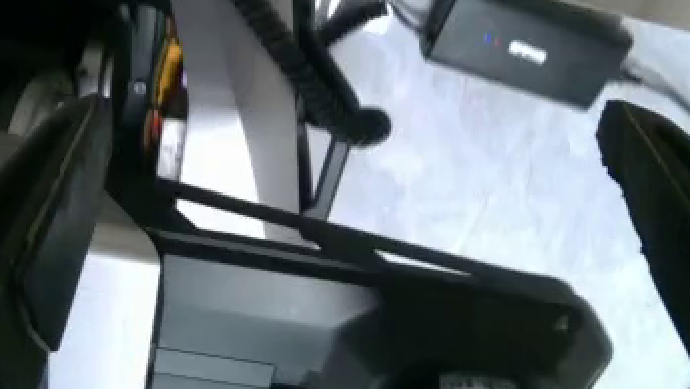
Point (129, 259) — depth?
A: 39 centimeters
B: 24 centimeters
B
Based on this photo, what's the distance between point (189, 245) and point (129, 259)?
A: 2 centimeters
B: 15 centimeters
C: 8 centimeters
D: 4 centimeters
A
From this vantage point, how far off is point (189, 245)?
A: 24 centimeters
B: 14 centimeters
A
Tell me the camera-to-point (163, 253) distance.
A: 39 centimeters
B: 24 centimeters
B
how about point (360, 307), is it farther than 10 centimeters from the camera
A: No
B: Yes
B
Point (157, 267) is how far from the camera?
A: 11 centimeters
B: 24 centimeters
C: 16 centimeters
B
